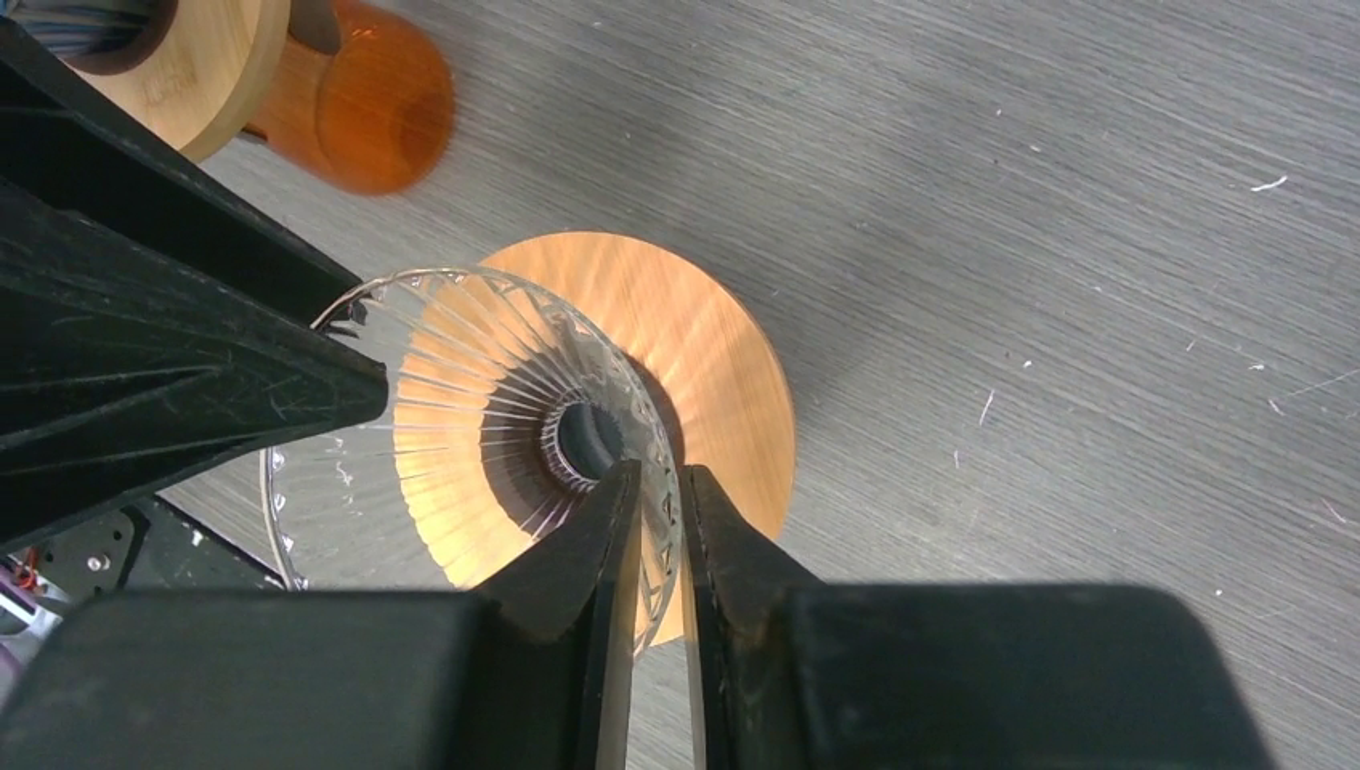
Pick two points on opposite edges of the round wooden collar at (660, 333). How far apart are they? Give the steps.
Actual size ≈ 8.9 cm
Edge pixels: (563, 234), (793, 469)
Size in the image = √((793 − 563)² + (469 − 234)²) = 329 px
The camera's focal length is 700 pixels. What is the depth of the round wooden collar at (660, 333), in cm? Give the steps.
Depth = focal length × actual size / size in the image = 700 × 8.9 / 329 = 18.9 cm
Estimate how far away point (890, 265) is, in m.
0.308
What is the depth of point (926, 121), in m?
0.299
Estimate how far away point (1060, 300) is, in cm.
29.5
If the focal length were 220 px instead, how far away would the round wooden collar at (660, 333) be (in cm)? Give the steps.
Depth = focal length × actual size / size in the image = 220 × 8.9 / 329 = 6.0 cm
